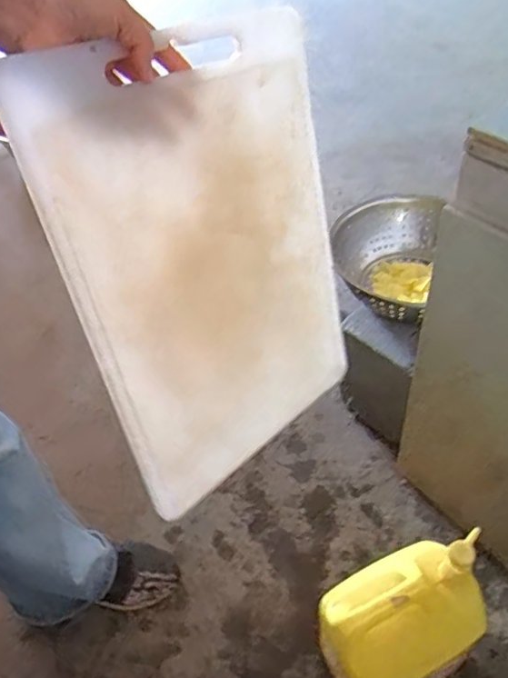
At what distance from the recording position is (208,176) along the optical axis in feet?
1.68

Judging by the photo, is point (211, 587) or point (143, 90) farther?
point (211, 587)

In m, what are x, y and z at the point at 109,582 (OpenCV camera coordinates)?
(-0.223, 0.376, 0.884)

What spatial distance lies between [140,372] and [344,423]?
665 millimetres

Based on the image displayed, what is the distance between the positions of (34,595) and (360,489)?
55.7 cm

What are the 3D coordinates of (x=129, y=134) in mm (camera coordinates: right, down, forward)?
(-105, -172, 452)

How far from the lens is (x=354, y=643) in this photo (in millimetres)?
647

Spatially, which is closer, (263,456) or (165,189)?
(165,189)

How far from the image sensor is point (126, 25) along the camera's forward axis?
408 millimetres

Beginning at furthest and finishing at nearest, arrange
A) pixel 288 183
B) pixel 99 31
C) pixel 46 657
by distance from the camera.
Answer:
pixel 46 657 > pixel 288 183 > pixel 99 31

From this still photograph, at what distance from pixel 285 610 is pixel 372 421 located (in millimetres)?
367

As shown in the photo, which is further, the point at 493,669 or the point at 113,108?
the point at 493,669

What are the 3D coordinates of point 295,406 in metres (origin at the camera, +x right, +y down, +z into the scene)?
(0.054, 0.085, 0.691)

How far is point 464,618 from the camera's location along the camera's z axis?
0.68 m

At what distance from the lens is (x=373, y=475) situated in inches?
40.30

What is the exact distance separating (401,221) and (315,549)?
63.5 cm

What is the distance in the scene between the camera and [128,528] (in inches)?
40.03

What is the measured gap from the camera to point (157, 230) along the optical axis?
0.49 metres

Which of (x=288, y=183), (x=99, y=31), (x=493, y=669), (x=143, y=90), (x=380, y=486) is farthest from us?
(x=380, y=486)

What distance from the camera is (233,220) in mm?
548

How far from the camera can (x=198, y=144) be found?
498mm

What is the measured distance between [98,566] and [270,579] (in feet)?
0.91

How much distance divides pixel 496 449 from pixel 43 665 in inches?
29.90
